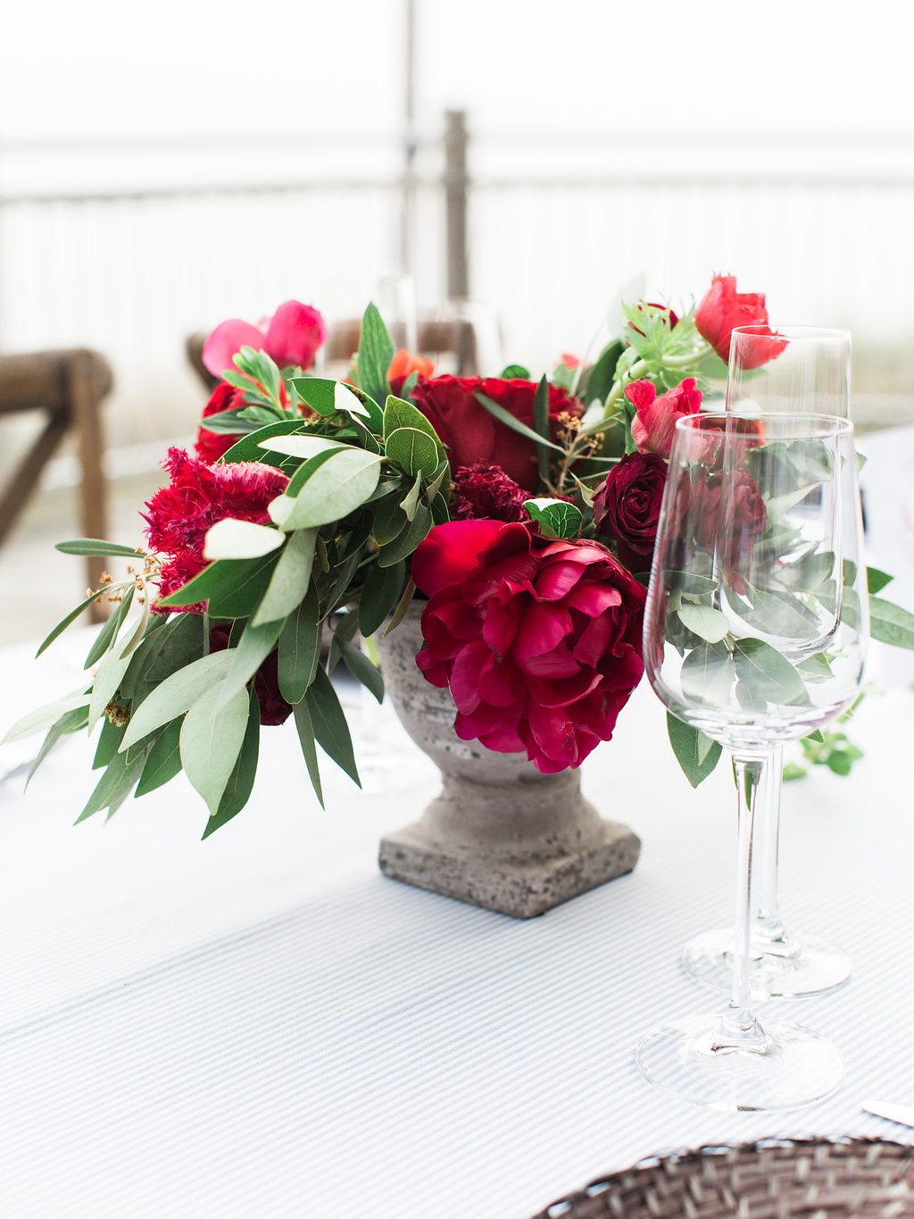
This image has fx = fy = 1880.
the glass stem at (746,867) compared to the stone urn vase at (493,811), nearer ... the glass stem
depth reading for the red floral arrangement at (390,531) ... 681mm
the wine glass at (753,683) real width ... 66mm
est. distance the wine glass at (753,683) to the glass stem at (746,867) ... 75mm
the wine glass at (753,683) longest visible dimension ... 224mm
